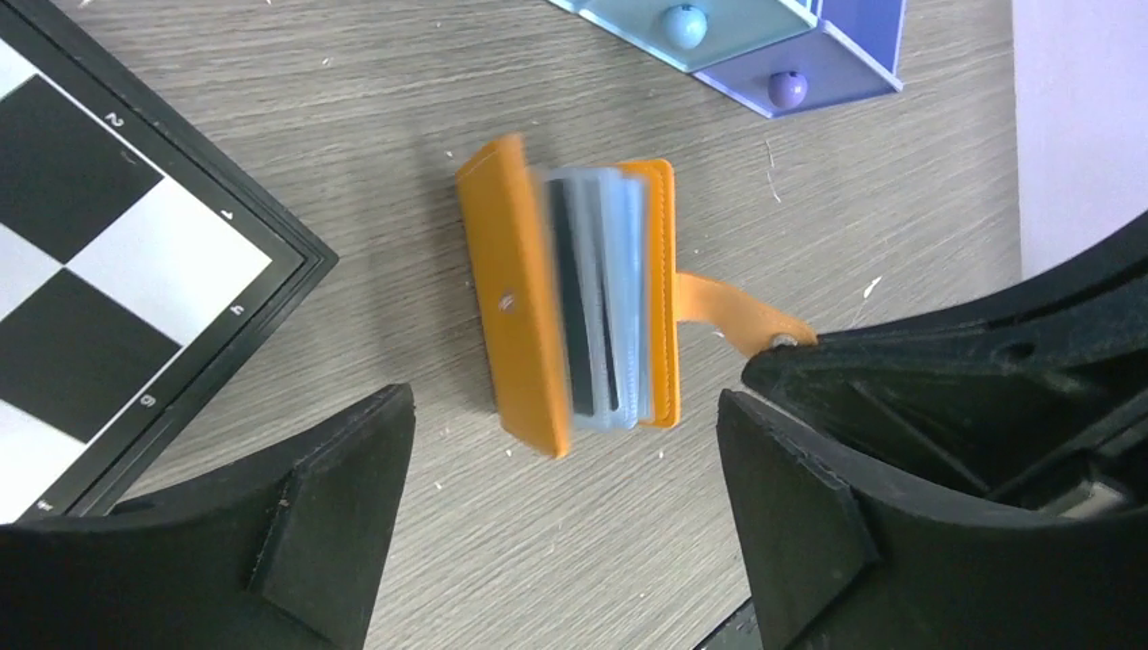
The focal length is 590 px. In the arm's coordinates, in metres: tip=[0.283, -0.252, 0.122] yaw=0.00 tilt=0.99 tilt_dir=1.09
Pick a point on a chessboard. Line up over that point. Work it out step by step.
Chessboard: at (161, 263)
Going straight down, the gripper lands at: (414, 365)
Error right in the image: about -0.084 m
Error up in the image: about 0.036 m
Image right, in the arm's axes = (cos(yaw), sin(yaw)) = (cos(0.00), sin(0.00)) = (1.000, 0.000)
Image up, in the arm's axes = (-sin(yaw), cos(yaw)) = (0.000, 1.000)
Move = error right * image right + error up * image up = -0.084 * (1.000, 0.000) + 0.036 * (0.000, 1.000) = (-0.084, 0.036) m
New position = tip + move = (0.283, -0.252) + (-0.084, 0.036) = (0.199, -0.216) m
Distance to move = sqrt((-0.084)^2 + 0.036^2) = 0.091 m
Lined up before moving (within 0.02 m)? 0.091 >= 0.02, so no
